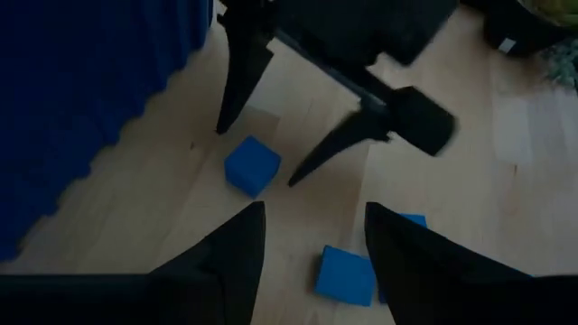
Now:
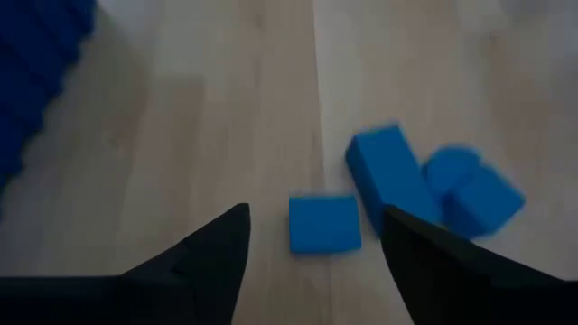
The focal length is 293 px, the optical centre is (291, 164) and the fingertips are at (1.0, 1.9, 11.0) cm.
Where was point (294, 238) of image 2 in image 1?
[321, 282]
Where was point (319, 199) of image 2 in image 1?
[344, 251]
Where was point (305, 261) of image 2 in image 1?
[318, 302]
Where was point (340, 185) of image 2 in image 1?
[360, 248]
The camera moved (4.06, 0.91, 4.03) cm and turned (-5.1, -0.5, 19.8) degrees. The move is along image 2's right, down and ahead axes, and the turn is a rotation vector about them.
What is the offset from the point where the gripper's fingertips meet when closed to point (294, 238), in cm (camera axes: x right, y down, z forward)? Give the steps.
Same point in image 1: (321, 282)
Lens distortion: small
Without the rotation = (321, 282) rotated by (5.1, 0.5, -19.8) degrees = (355, 236)
Parallax in x = 355 - 294 = 61 px
Pixels from centre = 355 - 291 = 64 px
Depth = (focal length * move right - pixels from centre * move ahead) / parallax = (293 * 4.06 - 64 * 4.03) / 61 = (1189.58 - 257.92) / 61 = 931.66 / 61 = 15.3 cm
Right of the camera = (x - centre x) * depth / focal length = (294 - 291) * 15.3 / 293 = 0.2 cm
Down from the camera = (y - centre y) * depth / focal length = (238 - 164) * 15.3 / 293 = 3.9 cm
Offset = (right, down, depth) - fingertips = (0.2, 3.9, 15.3) - (1.0, 1.9, 11.0) = (-0.8, 2.0, 4.3) cm
Between the fingers? no
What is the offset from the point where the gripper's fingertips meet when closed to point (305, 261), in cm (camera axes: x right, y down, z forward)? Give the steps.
Same point in image 1: (318, 302)
Lens distortion: small
Without the rotation = (318, 302) rotated by (5.1, 0.5, -19.8) degrees = (359, 255)
Parallax in x = 359 - 305 = 54 px
Pixels from centre = 359 - 291 = 68 px
Depth = (focal length * move right - pixels from centre * move ahead) / parallax = (293 * 4.06 - 68 * 4.03) / 54 = (1189.58 - 274.04) / 54 = 915.54 / 54 = 17.0 cm
Right of the camera = (x - centre x) * depth / focal length = (305 - 291) * 17.0 / 293 = 0.8 cm
Down from the camera = (y - centre y) * depth / focal length = (261 - 164) * 17.0 / 293 = 5.6 cm
Offset = (right, down, depth) - fingertips = (0.8, 5.6, 17.0) - (1.0, 1.9, 11.0) = (-0.2, 3.7, 6.0) cm
Between the fingers? no
